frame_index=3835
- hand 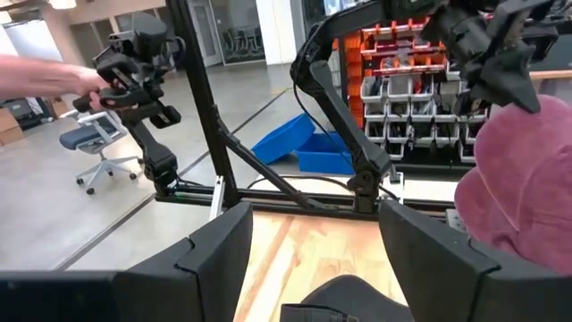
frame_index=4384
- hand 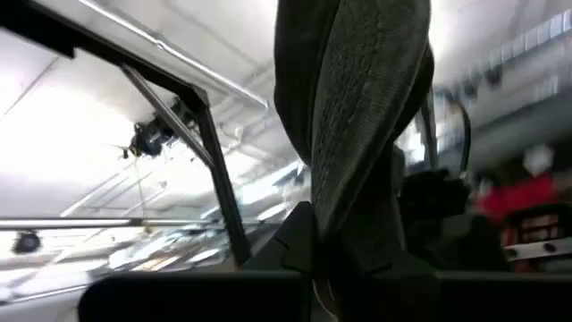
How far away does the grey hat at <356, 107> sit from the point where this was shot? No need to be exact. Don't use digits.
Eight centimetres.
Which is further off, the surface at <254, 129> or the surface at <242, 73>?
The surface at <254, 129>.
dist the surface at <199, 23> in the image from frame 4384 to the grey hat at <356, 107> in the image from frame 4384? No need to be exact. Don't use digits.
Two hundred twenty-nine centimetres.
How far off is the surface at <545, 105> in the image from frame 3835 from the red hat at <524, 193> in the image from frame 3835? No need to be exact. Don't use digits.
Eleven centimetres.
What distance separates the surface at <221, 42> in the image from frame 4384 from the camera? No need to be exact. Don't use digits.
Two hundred twenty-five centimetres.
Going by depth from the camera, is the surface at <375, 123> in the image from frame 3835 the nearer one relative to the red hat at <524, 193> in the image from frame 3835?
No.
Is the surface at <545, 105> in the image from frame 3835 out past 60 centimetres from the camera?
No.
